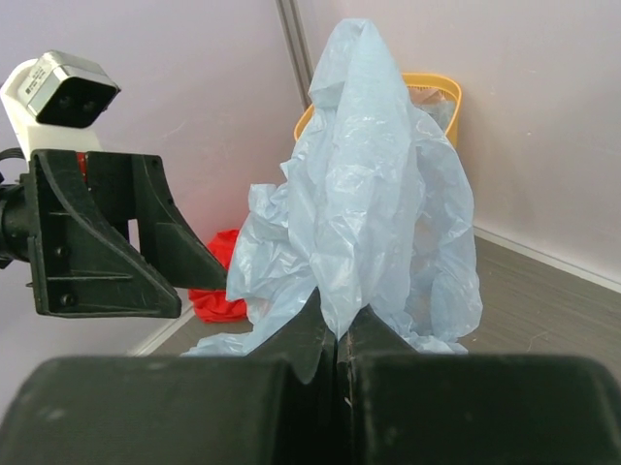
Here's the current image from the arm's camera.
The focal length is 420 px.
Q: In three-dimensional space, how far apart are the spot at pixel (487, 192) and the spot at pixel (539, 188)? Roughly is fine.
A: 10 centimeters
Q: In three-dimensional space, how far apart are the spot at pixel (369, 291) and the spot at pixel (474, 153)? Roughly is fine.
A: 72 centimeters
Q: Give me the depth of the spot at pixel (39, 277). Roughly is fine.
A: 26 centimeters
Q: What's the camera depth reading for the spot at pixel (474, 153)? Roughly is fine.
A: 74 centimeters
